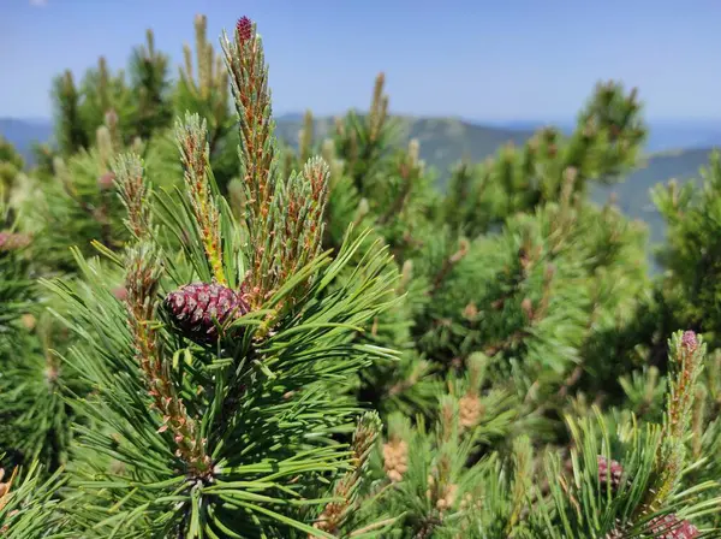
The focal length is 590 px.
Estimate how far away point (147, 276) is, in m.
0.245
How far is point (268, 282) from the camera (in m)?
0.289
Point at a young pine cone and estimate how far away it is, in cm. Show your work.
Position in the image: (204, 309)
Endpoints: (170, 313), (248, 304)
Span in pixels = √((248 - 170)² + (313 - 304)²) = 79 px
Physical span ≈ 3.7 cm
Depth = focal length × physical span / span in pixels = 590 × 3.7 / 79 = 27.6 cm
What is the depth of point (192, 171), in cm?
29.6
